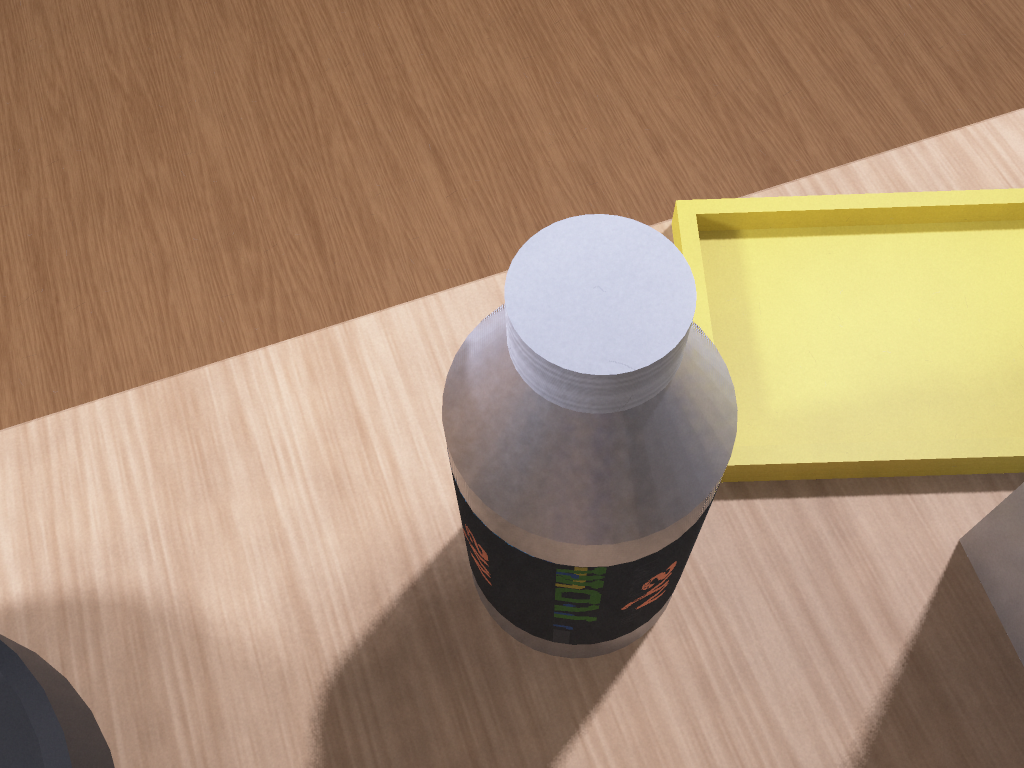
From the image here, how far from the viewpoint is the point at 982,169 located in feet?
1.072

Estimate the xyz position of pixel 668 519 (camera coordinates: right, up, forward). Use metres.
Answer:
(0.028, -0.024, 0.178)

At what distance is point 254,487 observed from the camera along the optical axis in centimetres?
28.0

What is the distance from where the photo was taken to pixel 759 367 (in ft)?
0.954

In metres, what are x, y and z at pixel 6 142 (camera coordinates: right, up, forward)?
(-0.694, 0.331, 1.366)

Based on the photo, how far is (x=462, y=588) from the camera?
0.265 meters

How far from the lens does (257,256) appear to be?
1.265 metres

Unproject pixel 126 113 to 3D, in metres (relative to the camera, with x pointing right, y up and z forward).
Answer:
(-0.537, 0.377, 1.385)

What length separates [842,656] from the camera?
254 mm

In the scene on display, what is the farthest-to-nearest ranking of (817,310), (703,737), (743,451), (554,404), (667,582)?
(817,310) → (743,451) → (703,737) → (667,582) → (554,404)

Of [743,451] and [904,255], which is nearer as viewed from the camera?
[743,451]

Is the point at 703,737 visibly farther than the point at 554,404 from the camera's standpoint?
Yes

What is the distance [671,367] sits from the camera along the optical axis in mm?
157

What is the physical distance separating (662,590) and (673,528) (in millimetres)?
48

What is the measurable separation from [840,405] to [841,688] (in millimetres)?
79

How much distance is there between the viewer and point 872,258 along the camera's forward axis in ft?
1.010

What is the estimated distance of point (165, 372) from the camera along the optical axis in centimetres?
118.9

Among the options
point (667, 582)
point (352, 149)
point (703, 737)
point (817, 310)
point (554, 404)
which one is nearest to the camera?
point (554, 404)

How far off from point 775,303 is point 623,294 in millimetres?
159

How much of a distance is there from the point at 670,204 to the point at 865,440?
3.428ft

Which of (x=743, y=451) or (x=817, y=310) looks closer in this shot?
(x=743, y=451)

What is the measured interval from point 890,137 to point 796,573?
3.978 ft

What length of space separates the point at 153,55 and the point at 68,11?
17.2 cm
